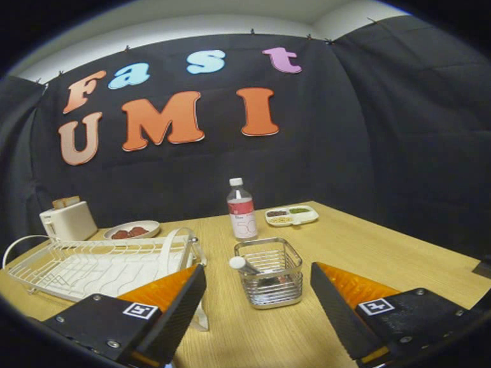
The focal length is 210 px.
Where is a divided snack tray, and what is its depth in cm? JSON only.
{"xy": [291, 215], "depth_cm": 60.6}
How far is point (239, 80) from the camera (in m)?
0.735
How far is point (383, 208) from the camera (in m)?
0.823
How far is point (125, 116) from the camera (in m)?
0.686
